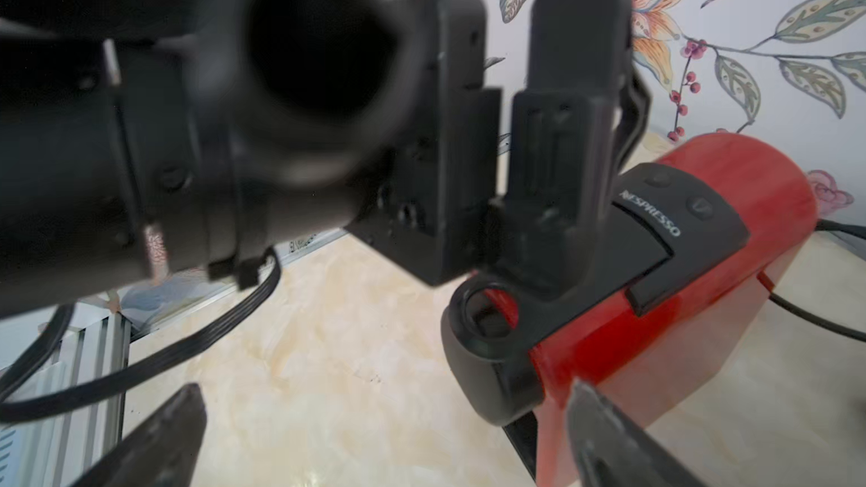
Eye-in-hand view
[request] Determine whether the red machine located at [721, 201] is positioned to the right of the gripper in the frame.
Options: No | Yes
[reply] Yes
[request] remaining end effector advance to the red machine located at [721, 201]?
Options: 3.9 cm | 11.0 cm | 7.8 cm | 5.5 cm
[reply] 11.0 cm
